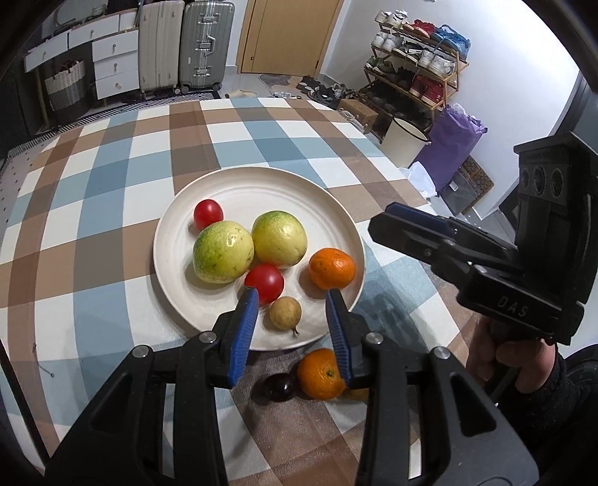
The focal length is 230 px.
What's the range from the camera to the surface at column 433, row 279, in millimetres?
Roughly 257 millimetres.

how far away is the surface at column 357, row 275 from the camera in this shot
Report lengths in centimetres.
That's 20.6 centimetres.

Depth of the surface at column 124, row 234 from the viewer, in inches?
Somewhere near 7.5 inches.

